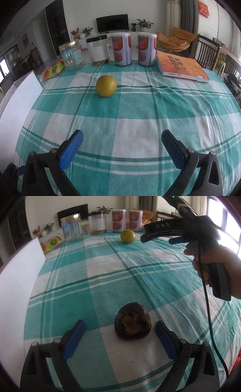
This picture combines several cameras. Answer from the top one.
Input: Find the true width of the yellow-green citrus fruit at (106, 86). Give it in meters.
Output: Best guess: 0.049 m.
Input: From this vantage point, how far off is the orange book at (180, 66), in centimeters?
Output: Approximately 25.7 cm.
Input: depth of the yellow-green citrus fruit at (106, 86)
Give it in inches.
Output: Roughly 7.7 in from the viewpoint.
